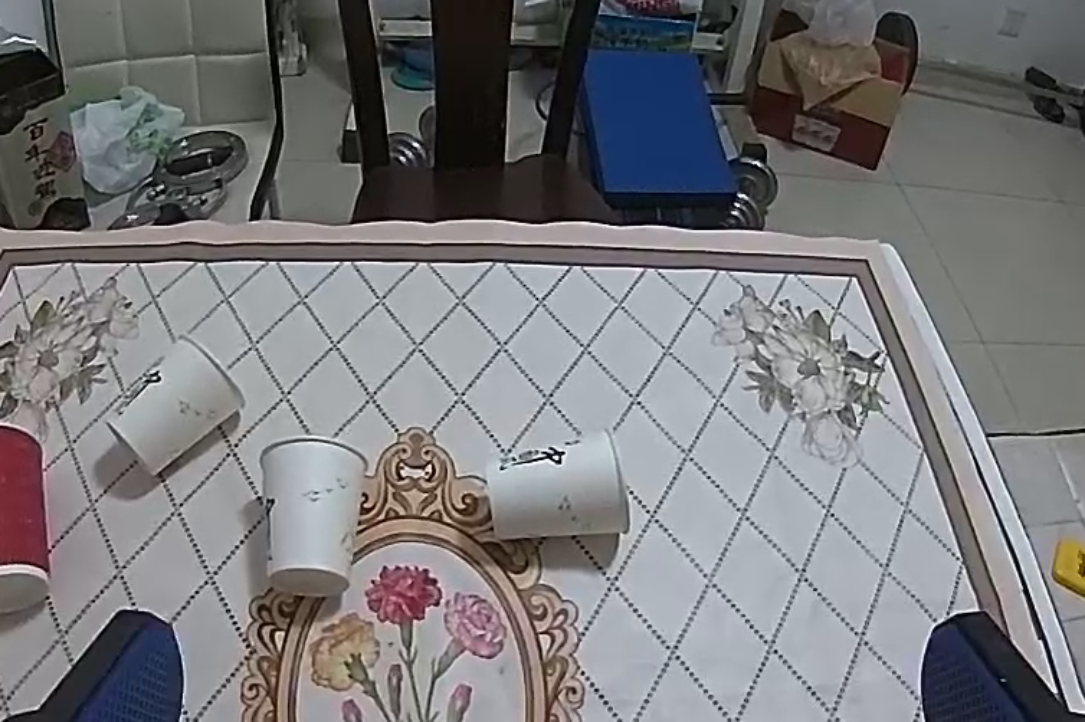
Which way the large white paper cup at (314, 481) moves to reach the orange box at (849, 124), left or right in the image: right.
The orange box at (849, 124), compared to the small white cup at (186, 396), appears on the right side in the image.
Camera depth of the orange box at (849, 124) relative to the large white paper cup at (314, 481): farther.
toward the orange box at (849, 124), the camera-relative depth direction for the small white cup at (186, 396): farther
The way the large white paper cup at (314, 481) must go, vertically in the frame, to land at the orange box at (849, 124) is up.
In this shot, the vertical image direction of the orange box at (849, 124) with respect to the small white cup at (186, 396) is up.
